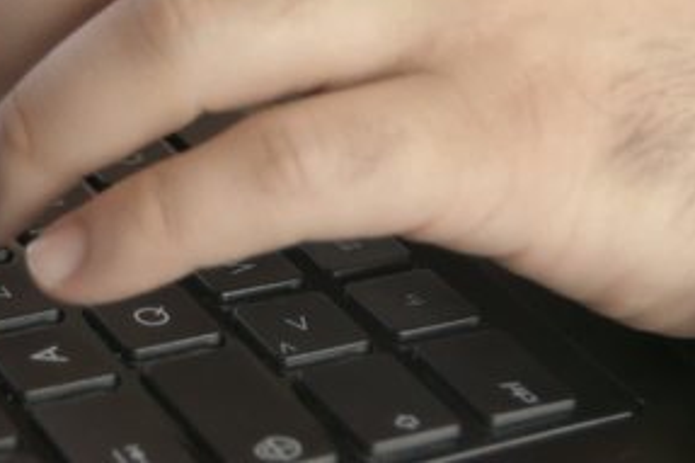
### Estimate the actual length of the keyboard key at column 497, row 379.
0.019 m.

